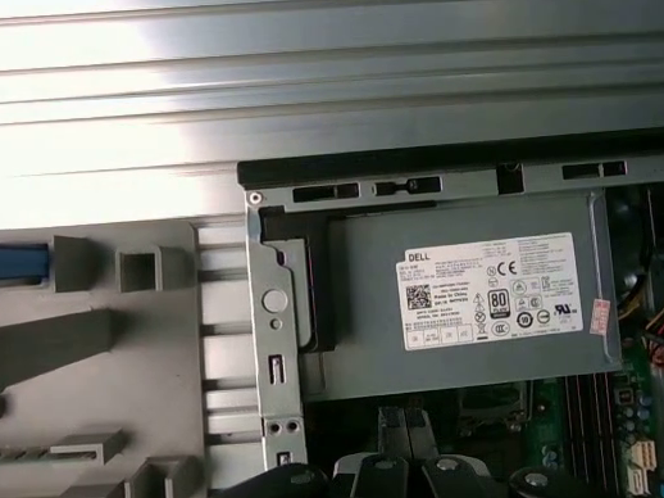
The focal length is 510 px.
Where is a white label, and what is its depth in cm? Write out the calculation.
Pixel: (500, 289)
Edges: (401, 300), (577, 281)
Apparent size = √((577 − 401)² + (300 − 281)²) = 177 px
True size ≈ 7.6 cm
Depth = focal length × true size ÷ apparent size = 510 × 7.6 ÷ 177 = 21.9 cm
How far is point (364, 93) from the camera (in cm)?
37.8
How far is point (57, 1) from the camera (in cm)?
37.6
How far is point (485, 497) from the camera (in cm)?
10.0
